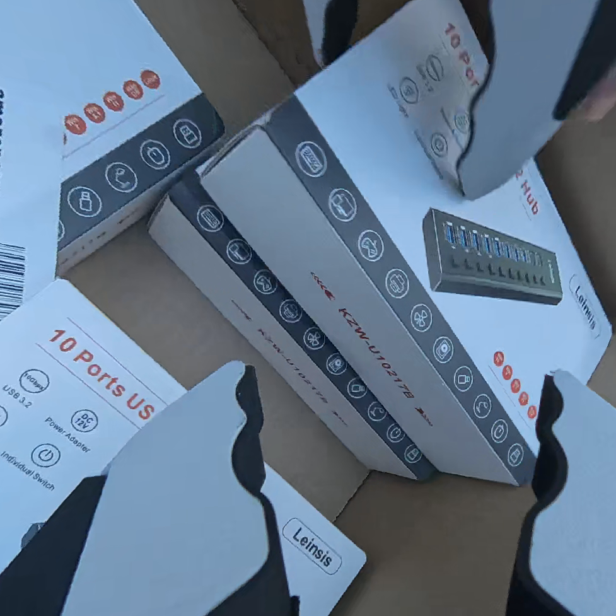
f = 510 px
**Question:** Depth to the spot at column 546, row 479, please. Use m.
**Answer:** 0.089 m

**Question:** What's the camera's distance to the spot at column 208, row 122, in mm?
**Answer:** 232 mm

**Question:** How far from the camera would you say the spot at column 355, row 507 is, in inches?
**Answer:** 11.1 in

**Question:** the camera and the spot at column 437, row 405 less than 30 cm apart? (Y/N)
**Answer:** Y

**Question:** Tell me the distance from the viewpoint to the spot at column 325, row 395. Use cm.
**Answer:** 26.0 cm

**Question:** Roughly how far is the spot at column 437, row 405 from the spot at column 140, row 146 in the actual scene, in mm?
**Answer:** 149 mm

